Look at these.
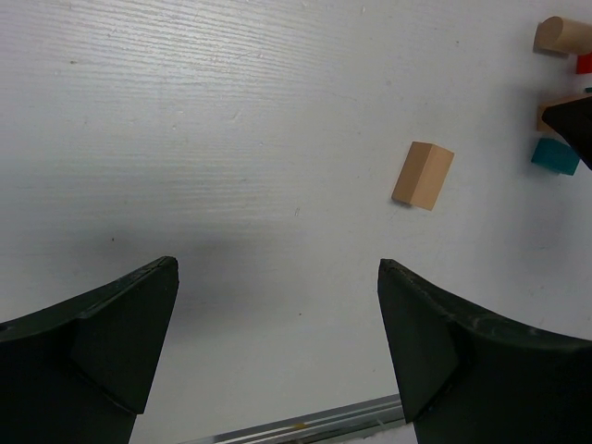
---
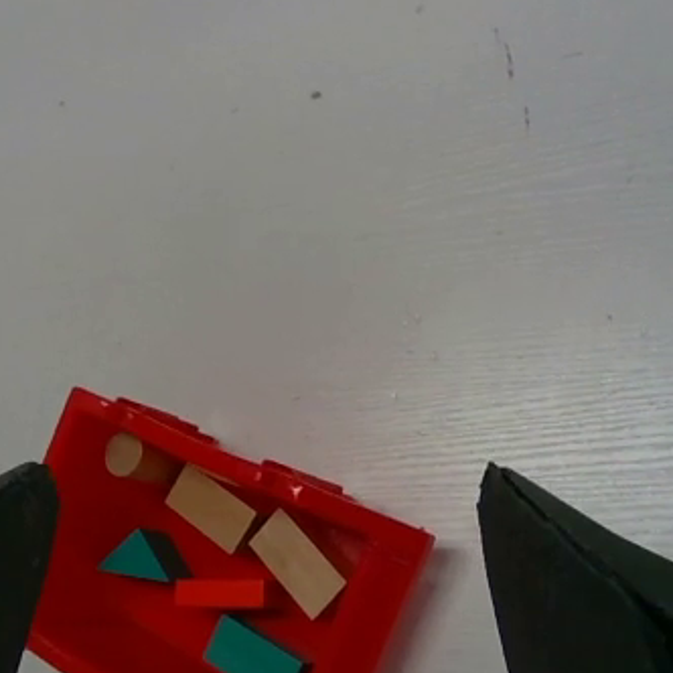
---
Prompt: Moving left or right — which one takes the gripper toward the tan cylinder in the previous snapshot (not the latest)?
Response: right

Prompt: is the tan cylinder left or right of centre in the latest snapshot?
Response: left

